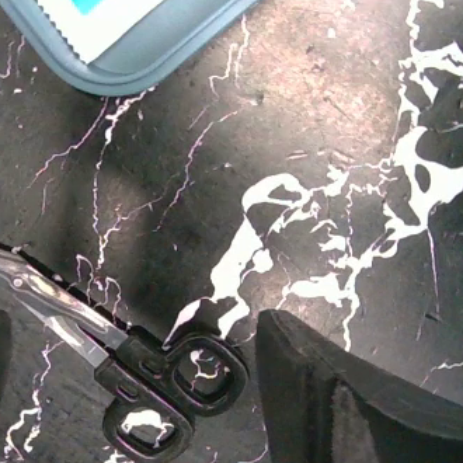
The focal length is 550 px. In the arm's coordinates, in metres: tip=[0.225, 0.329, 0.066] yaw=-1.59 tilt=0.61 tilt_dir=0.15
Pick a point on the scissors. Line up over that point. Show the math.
Scissors: at (141, 371)
Where the gripper would land: (151, 265)
Offset right in the image ≈ -0.003 m
Offset up in the image ≈ -0.041 m
Image right, in the arm's axes = (cos(yaw), sin(yaw)) = (cos(-1.59), sin(-1.59)) = (-0.019, -1.000)
Image up, in the arm's axes = (-sin(yaw), cos(yaw)) = (1.000, -0.019)
Move = offset right × image right + offset up × image up = -0.003 × (-0.019, -1.000) + (-0.041) × (1.000, -0.019) = (-0.041, 0.004) m
Goal = tip + move = (0.225, 0.329) + (-0.041, 0.004) = (0.184, 0.333) m
Length of the move = √((-0.041)² + 0.004²) = 0.041 m
Lined up before moving (within 0.02 m)? 0.041 ≥ 0.02, so no
